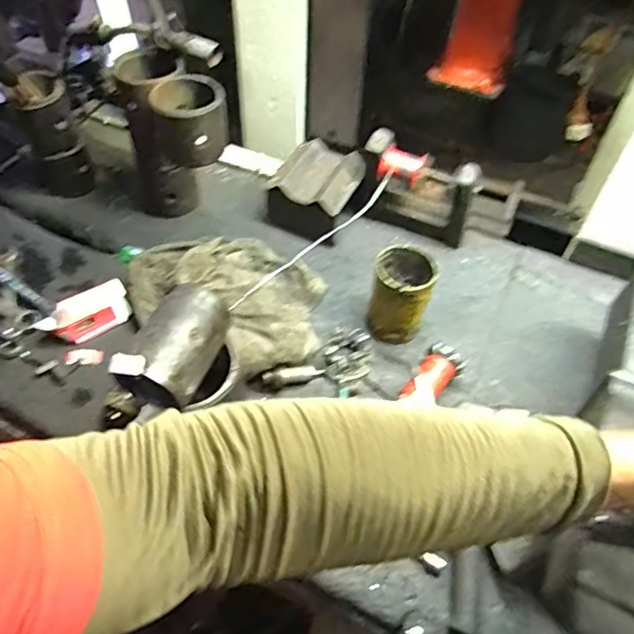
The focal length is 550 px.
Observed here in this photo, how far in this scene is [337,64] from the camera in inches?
50.86

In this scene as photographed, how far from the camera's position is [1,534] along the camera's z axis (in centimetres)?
17.9

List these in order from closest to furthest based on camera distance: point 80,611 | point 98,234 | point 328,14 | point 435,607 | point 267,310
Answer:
1. point 80,611
2. point 435,607
3. point 267,310
4. point 98,234
5. point 328,14

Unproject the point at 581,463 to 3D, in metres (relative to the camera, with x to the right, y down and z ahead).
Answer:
(0.127, 0.070, 0.265)

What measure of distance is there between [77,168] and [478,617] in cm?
83.9

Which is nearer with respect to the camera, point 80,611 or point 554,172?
point 80,611

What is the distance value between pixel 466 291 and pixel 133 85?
53.3 centimetres

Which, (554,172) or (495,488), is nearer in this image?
(495,488)

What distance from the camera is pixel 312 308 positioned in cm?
79.2

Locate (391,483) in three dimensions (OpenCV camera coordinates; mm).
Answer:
(34, 76, 252)

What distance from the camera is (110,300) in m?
0.737

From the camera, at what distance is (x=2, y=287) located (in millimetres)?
801

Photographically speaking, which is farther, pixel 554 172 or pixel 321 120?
pixel 554 172

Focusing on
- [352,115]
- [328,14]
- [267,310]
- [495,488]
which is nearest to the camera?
[495,488]

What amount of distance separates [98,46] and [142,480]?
80.0 centimetres

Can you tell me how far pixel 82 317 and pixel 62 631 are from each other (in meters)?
0.601

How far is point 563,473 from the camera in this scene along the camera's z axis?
26.4 centimetres

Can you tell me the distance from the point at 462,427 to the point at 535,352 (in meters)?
0.542

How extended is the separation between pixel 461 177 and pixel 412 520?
1.922 feet

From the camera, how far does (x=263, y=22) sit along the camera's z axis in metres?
0.937

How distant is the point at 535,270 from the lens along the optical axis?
85.5 centimetres

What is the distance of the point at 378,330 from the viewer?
732mm

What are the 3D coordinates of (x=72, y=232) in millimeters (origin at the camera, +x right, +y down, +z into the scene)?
(-397, -136, 898)
